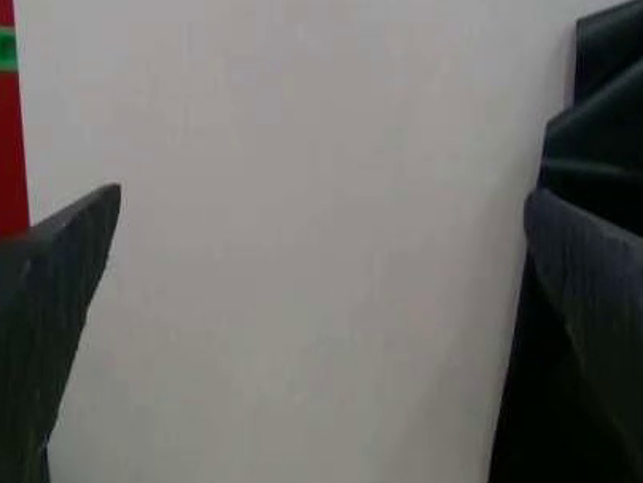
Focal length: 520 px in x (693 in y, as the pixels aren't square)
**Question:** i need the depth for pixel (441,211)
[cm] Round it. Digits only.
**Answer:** 43

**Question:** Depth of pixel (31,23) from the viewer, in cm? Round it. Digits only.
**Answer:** 42

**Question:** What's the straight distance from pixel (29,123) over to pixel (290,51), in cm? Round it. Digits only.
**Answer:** 24

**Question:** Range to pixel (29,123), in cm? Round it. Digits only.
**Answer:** 44

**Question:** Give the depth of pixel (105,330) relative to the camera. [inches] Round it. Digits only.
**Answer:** 19

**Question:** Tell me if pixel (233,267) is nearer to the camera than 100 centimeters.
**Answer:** Yes

